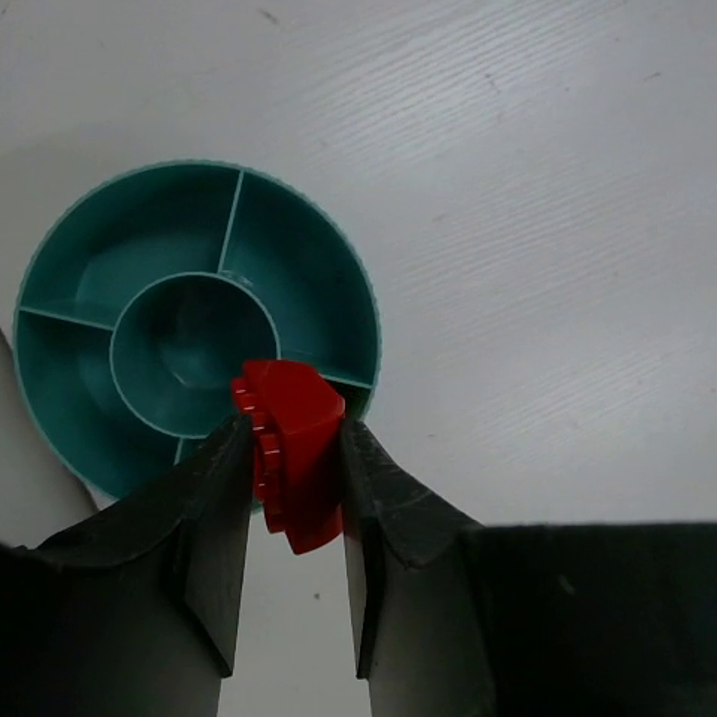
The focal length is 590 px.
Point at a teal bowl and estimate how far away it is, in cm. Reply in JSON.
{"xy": [214, 295], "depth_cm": 29.1}
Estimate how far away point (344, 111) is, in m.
0.32
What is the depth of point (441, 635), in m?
0.04
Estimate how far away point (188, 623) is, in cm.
7.8
